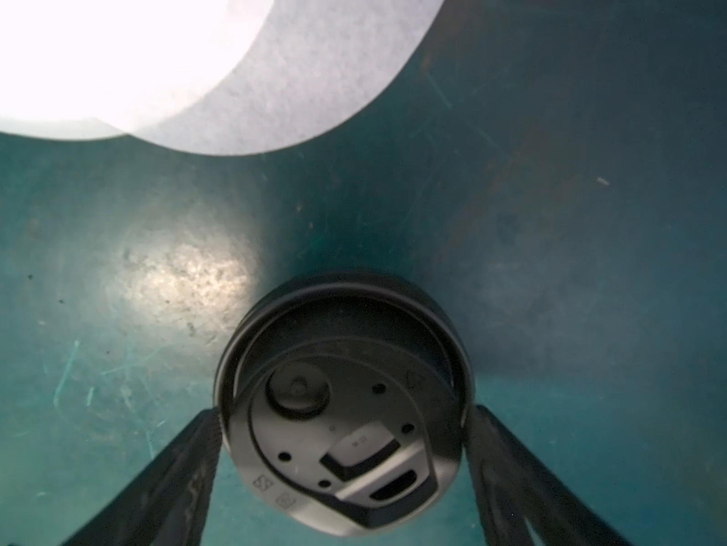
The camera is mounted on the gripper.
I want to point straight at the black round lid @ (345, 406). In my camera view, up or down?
Up
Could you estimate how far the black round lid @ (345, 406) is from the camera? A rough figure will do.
9 cm
